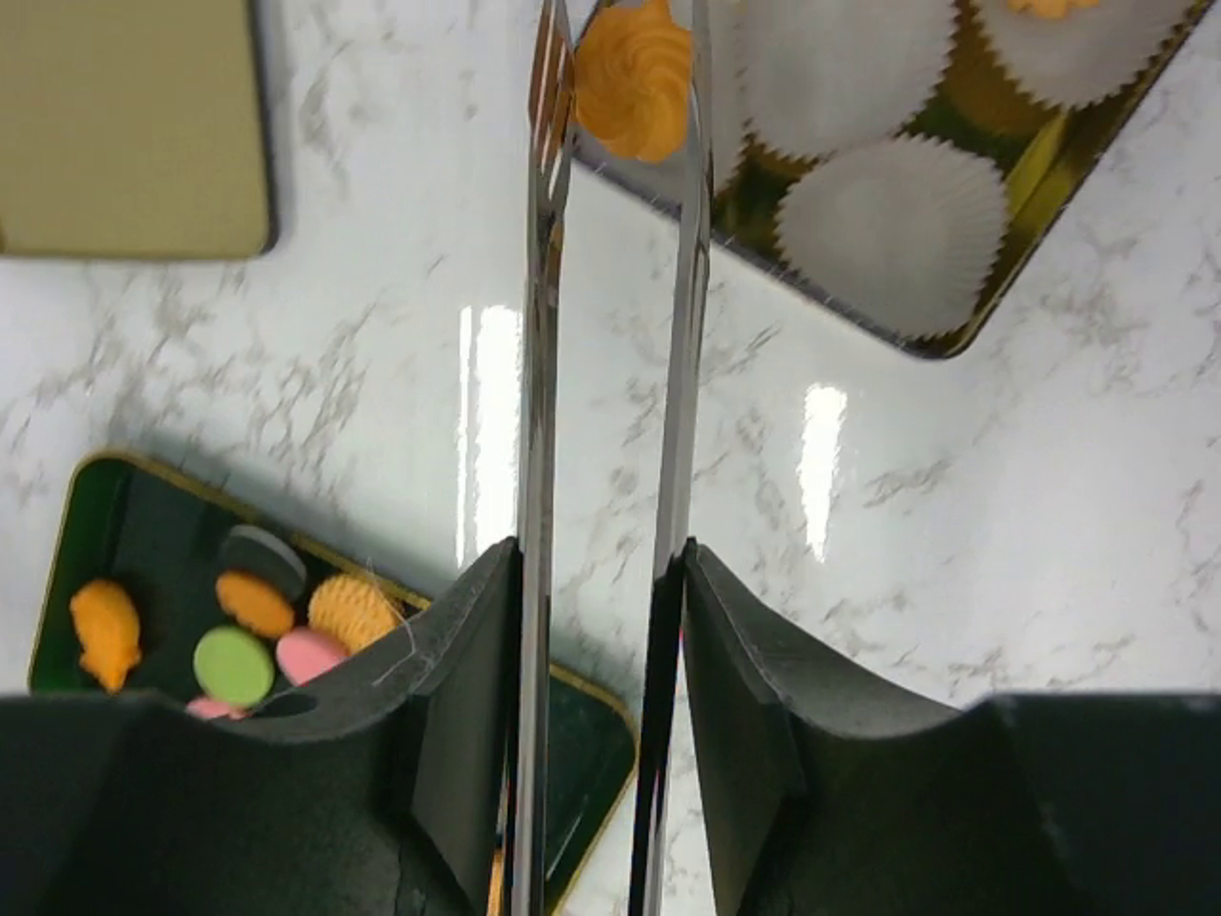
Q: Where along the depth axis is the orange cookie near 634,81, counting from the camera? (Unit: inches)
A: Around 7.8 in
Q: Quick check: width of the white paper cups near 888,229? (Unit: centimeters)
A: Around 7.5 cm
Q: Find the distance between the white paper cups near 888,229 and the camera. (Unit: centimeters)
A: Around 26.9 cm
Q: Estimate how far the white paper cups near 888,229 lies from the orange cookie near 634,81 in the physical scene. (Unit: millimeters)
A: Around 120 mm
